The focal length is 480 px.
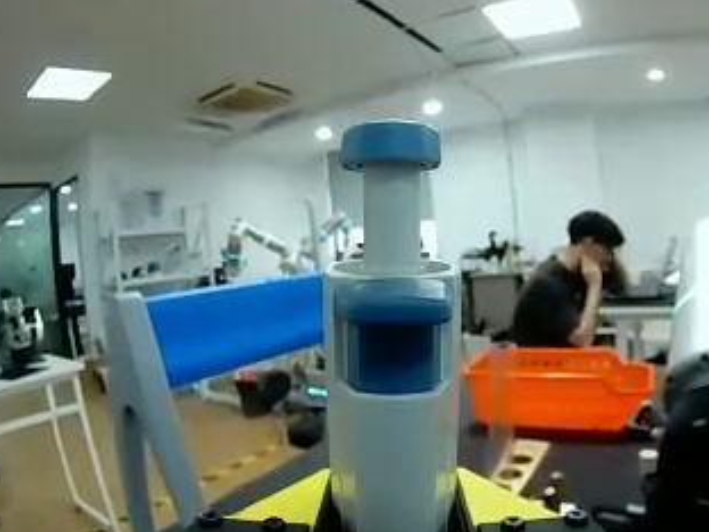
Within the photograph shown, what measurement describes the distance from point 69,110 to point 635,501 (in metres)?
4.766

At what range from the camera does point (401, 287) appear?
0.083 meters

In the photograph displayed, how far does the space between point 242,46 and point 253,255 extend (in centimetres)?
293.5

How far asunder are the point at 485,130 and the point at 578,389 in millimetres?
5430

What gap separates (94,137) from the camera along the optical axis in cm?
435.0

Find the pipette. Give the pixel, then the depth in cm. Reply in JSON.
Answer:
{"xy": [394, 478], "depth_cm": 8.4}

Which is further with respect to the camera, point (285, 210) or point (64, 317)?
point (285, 210)

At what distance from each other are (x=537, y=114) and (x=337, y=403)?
5706 mm

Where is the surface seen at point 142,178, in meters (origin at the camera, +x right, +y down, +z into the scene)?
(-2.270, -0.949, 4.753)

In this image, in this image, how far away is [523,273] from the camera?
4.051 metres

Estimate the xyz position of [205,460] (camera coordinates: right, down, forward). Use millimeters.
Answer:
(-835, 1055, 2421)

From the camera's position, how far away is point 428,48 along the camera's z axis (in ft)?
11.645

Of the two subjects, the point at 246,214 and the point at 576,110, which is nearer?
the point at 576,110

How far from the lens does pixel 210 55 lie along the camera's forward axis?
10.733ft

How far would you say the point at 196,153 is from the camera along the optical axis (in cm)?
530.2

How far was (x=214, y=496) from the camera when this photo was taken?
2.000m

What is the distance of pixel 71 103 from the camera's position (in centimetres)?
358.9

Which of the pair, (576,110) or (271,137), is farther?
(271,137)
